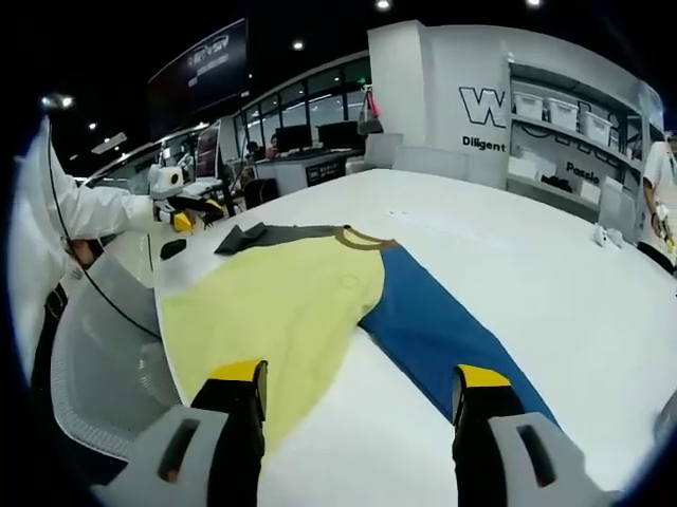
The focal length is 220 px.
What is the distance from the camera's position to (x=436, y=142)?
229.8 cm

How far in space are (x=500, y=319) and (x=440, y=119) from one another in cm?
272.4

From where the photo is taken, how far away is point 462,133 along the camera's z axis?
2.037 metres

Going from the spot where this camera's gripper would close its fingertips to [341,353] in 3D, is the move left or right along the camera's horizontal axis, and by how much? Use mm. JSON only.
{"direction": "left", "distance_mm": 23}

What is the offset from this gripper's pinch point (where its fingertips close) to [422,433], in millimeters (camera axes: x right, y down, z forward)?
(53, 98, 24)

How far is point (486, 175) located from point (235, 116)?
614.8 centimetres

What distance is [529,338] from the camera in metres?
0.213

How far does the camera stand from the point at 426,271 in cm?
35.0

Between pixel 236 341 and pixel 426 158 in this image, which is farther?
pixel 426 158

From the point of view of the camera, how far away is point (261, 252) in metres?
0.442

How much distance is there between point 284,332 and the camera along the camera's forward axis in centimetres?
26.5

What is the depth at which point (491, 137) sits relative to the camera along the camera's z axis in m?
1.840

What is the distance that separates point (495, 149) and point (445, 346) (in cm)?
262.9

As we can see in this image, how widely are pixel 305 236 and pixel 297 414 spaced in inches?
15.23

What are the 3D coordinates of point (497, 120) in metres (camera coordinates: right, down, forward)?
(1.606, -1.587, 1.678)

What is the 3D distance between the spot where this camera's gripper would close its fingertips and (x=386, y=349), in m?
0.123

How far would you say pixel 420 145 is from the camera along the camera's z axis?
2.214 metres

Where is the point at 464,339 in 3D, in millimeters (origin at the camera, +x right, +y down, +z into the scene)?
(135, 90, 232)

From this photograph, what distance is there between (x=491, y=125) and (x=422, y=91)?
85.8cm

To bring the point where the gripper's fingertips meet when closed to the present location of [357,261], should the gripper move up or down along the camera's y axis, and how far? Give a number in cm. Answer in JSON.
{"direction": "up", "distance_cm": 6.1}

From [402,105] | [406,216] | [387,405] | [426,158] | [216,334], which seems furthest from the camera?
[402,105]

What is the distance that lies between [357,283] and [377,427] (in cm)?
21.1

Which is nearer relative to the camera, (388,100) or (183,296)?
(183,296)

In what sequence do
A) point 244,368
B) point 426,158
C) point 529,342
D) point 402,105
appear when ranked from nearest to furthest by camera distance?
point 244,368
point 529,342
point 426,158
point 402,105

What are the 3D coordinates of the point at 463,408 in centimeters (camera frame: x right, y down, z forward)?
(4.5, 5.7, 6.7)

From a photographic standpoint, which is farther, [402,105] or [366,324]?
[402,105]

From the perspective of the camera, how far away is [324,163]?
2273 millimetres
